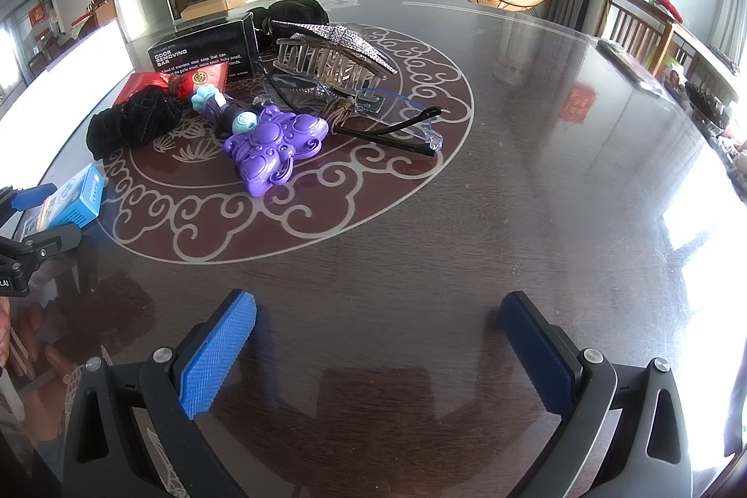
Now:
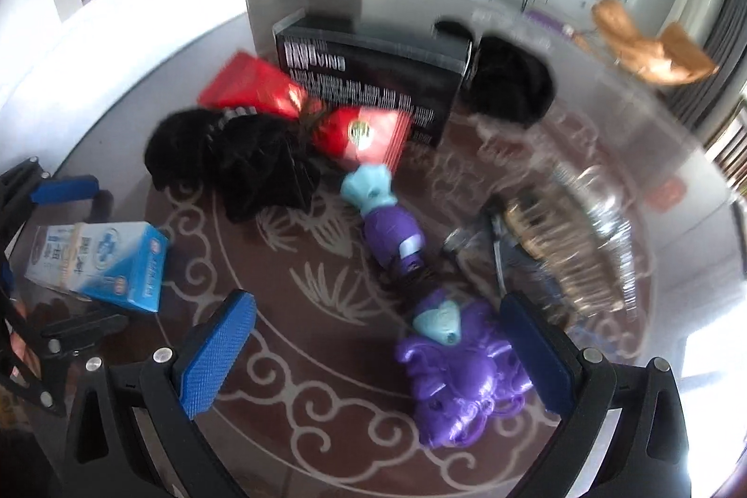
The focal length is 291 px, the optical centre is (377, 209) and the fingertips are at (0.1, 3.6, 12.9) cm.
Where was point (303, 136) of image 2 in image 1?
[172, 93]
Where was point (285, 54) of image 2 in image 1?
[156, 62]
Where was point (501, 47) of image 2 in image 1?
[278, 3]
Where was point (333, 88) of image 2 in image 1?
[185, 68]
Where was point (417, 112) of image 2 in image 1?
[232, 59]
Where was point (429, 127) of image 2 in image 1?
[242, 65]
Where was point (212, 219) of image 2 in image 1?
[129, 159]
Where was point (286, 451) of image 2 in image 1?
[170, 250]
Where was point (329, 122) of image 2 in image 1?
[183, 80]
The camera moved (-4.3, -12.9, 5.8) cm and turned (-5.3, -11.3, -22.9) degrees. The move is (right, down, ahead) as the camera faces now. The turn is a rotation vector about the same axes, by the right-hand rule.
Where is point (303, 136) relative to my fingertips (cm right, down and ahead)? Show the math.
In image 1: (172, 93)
Lens distortion: too large to triangulate
Depth ≈ 13.5 cm
Right of the camera ≈ -3.6 cm
Down from the camera ≈ -3.6 cm
Offset = (right, down, depth) - fingertips = (-3.6, -3.6, 13.5) - (0.1, 3.6, 12.9) = (-3.7, -7.2, 0.6) cm
If I closed now, would that point be between the fingertips? no
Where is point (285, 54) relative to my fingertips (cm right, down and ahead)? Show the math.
In image 1: (156, 62)
Lens distortion: too large to triangulate
Depth ≈ 13.6 cm
Right of the camera ≈ -5.0 cm
Down from the camera ≈ -8.4 cm
Offset = (right, down, depth) - fingertips = (-5.0, -8.4, 13.6) - (0.1, 3.6, 12.9) = (-5.1, -12.0, 0.7) cm
If I closed now, would that point be between the fingertips? no
